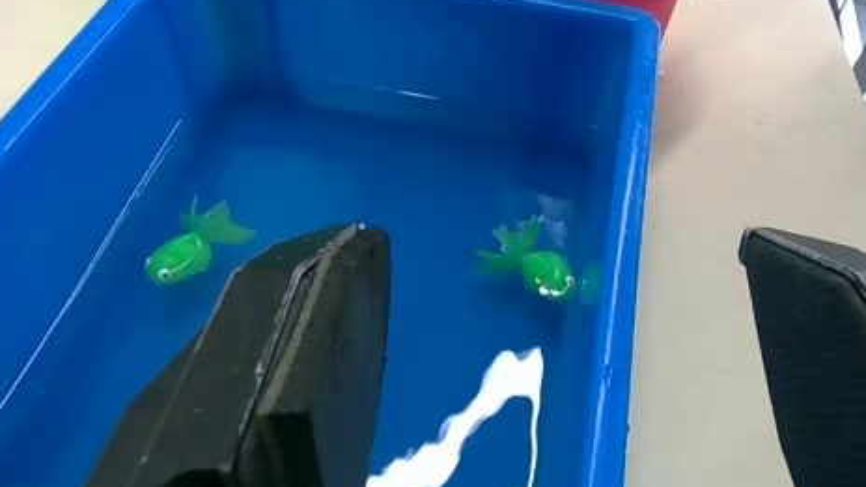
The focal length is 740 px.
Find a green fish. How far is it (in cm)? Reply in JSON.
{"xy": [183, 256], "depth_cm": 25.0}
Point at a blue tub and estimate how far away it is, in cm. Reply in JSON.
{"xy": [312, 92], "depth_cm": 30.9}
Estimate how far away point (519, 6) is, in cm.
27.7
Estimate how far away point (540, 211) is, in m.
0.292
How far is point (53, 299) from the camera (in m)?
0.226
